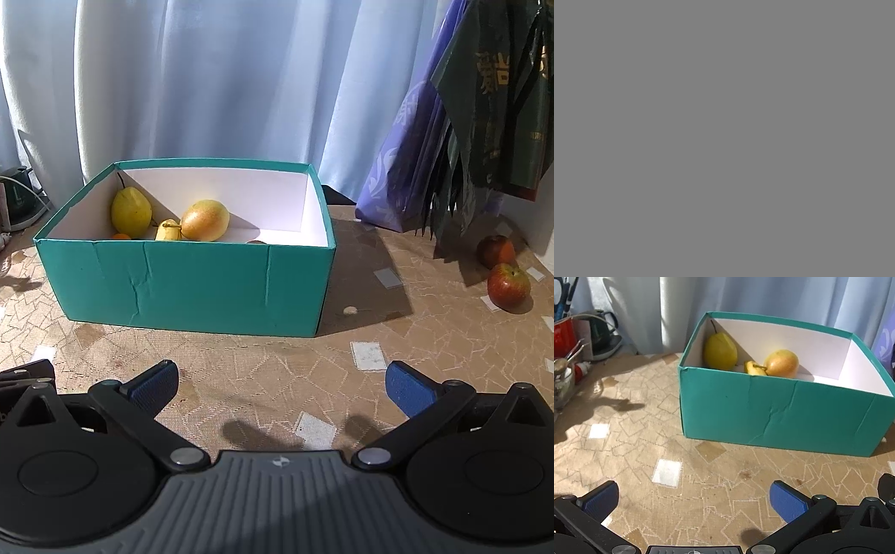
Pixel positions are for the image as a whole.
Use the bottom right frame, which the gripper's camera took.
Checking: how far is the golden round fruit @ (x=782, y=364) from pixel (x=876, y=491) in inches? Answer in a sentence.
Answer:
A straight line from the golden round fruit @ (x=782, y=364) to pixel (x=876, y=491) would be 9.9 in long.
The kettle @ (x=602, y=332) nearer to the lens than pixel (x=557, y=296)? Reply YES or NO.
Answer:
NO
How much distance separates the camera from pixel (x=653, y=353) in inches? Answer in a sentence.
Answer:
The camera is separated from pixel (x=653, y=353) by 21.0 in.
